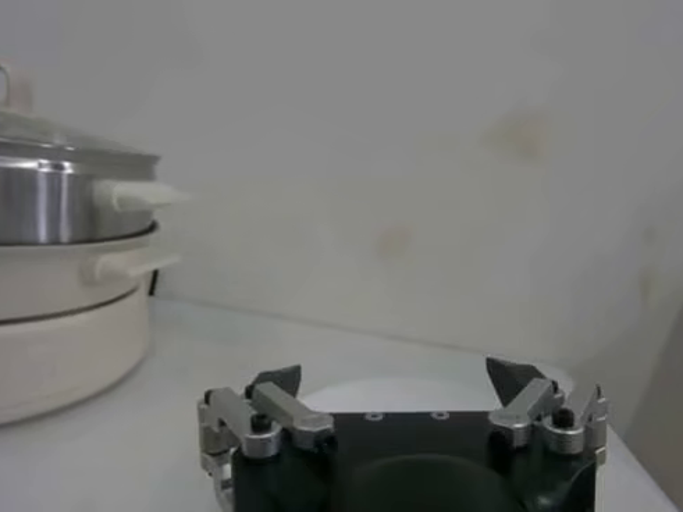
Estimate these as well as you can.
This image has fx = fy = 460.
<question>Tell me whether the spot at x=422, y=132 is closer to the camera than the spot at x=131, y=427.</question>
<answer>No</answer>
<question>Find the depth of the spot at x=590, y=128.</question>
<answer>22.7 inches</answer>
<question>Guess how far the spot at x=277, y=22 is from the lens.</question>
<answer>24.1 inches</answer>
